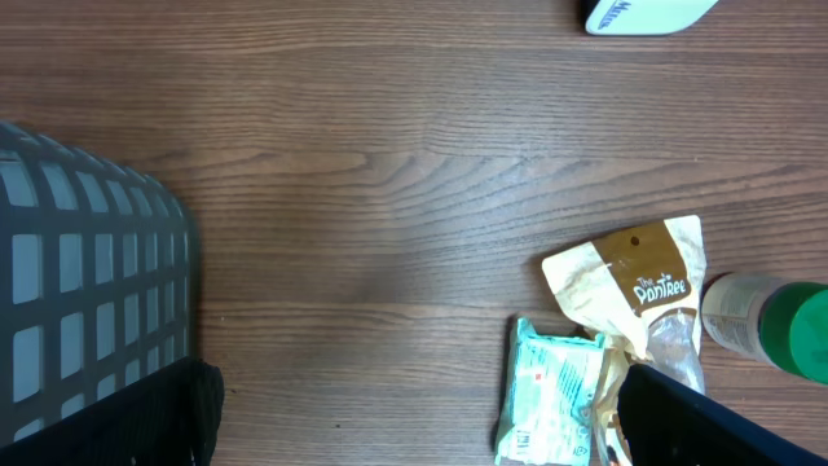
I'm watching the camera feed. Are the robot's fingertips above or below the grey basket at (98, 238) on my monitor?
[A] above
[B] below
[B] below
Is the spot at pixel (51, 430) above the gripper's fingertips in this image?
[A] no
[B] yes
[A] no
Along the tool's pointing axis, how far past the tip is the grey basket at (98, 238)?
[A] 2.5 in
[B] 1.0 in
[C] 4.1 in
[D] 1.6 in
[C] 4.1 in
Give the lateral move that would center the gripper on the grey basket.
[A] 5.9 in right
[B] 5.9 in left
[B] 5.9 in left
